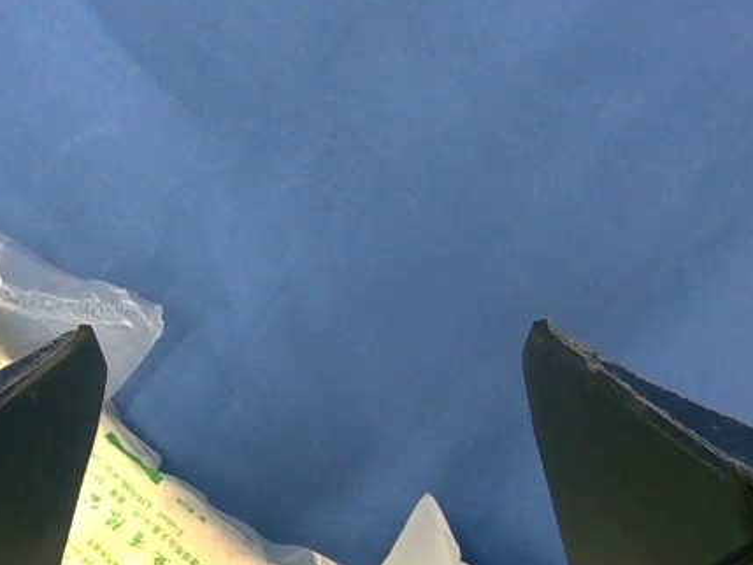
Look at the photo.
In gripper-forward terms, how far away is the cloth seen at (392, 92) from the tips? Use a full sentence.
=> Along the tool axis, the cloth seen at (392, 92) sits beyond the tool tip by 9.9cm.
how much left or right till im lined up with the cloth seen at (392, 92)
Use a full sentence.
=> Relative to the jaws, the side-to-side position of the cloth seen at (392, 92) is 2.3cm right.
